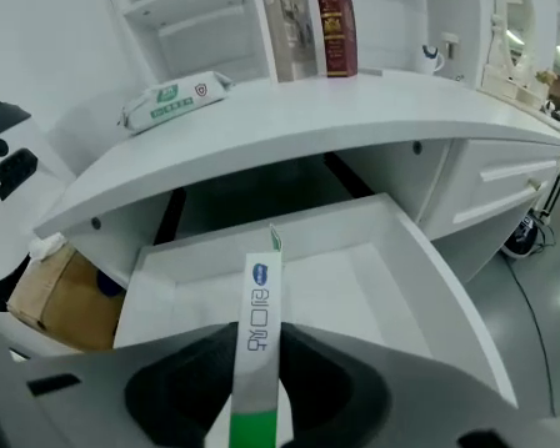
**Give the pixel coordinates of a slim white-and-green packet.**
(259, 323)

